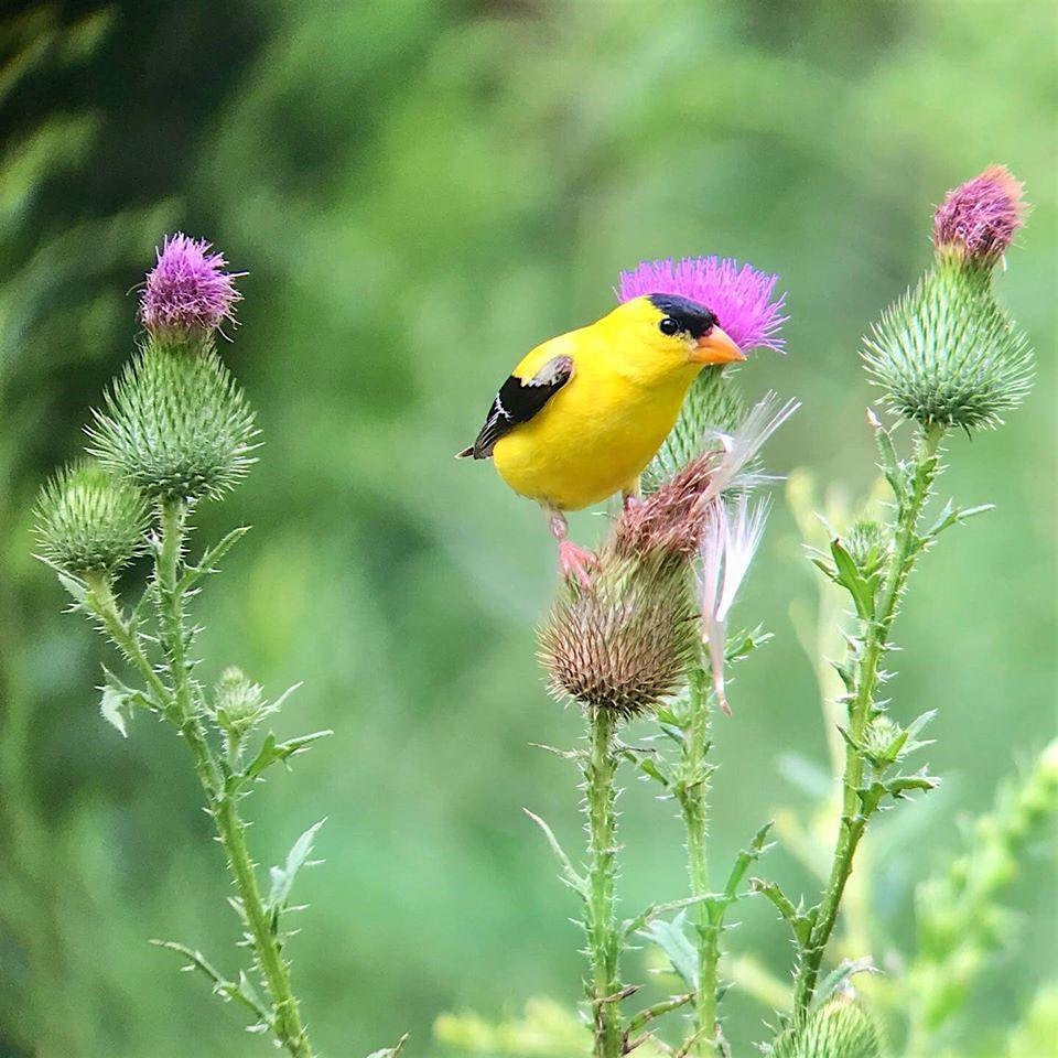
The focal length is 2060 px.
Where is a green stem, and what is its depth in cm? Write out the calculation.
Position in the image: (864, 711)
Opposite edges: (802, 1011), (935, 424)
Size in pixels = √((935 − 802)² + (1011 − 424)²) = 602 px
Real size ≈ 11.4 cm
Distance from the camera = focal length × real size ÷ size in pixels = 2060 × 11.4 ÷ 602 = 39.0 cm
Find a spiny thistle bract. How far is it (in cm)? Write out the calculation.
Position in the image: (957, 317)
Opposite edges: (932, 425), (990, 168)
Size in pixels = √((990 − 932)² + (425 − 168)²) = 263 px
Real size ≈ 5.7 cm
Distance from the camera = focal length × real size ÷ size in pixels = 2060 × 5.7 ÷ 263 = 44.6 cm
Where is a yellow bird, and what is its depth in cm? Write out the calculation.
Position in the image: (597, 407)
Opposite edges: (518, 490), (697, 303)
Size in pixels = √((697 − 518)² + (490 − 303)²) = 259 px
Real size ≈ 5.8 cm
Distance from the camera = focal length × real size ÷ size in pixels = 2060 × 5.8 ÷ 259 = 46.1 cm
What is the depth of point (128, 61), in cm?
61.5
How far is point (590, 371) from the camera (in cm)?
46.8
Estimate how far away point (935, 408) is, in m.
0.430
